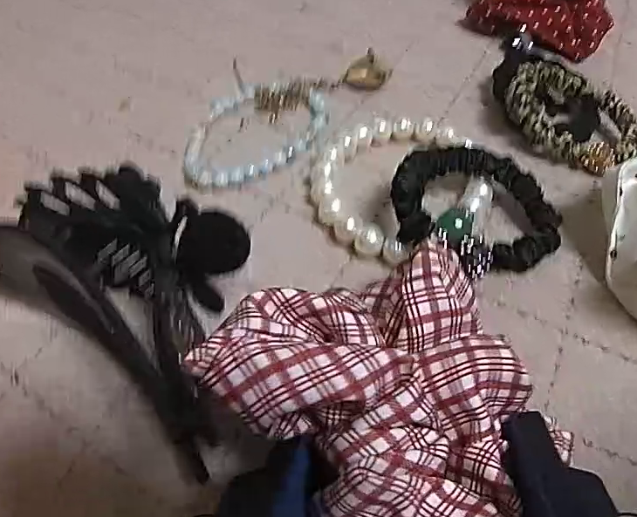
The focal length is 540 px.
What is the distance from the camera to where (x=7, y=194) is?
0.618ft

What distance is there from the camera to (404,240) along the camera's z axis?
0.16 m

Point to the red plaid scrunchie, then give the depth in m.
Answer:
[387,396], 0.094 m

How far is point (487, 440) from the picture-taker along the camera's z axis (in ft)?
0.30

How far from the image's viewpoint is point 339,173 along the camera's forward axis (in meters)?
0.19

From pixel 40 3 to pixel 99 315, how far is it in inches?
12.12

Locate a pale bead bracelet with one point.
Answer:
[256,134]

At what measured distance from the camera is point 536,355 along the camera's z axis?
0.14m

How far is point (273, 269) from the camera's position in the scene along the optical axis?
0.534 feet

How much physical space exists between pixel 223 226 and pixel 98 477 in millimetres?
71

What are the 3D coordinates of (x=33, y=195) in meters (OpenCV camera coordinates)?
(-0.085, -0.019, 0.142)

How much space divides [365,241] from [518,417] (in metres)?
0.08

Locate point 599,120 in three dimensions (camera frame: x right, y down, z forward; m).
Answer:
(0.125, -0.065, 0.214)

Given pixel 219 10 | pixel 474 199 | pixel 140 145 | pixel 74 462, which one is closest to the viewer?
pixel 74 462

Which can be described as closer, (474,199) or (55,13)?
(474,199)

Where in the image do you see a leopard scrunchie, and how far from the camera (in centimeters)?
(566, 117), 21.8 centimeters

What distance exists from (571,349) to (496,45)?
0.615 ft

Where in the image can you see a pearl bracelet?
(361, 187)

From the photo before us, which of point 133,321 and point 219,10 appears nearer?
point 133,321

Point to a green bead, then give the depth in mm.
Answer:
(454, 221), 167 mm

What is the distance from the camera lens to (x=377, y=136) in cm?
20.3

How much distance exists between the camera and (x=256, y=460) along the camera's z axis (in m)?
0.12
